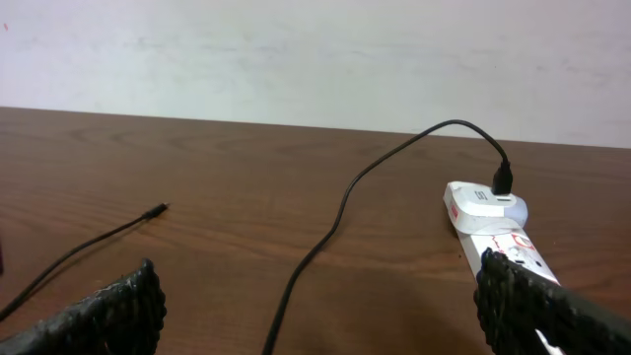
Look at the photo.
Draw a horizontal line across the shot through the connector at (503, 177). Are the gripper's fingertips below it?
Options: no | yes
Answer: yes
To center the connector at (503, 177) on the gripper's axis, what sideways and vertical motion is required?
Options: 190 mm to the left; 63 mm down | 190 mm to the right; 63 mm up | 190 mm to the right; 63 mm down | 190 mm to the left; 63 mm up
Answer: 190 mm to the right; 63 mm down
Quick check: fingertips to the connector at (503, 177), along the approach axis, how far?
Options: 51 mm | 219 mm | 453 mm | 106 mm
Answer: 219 mm
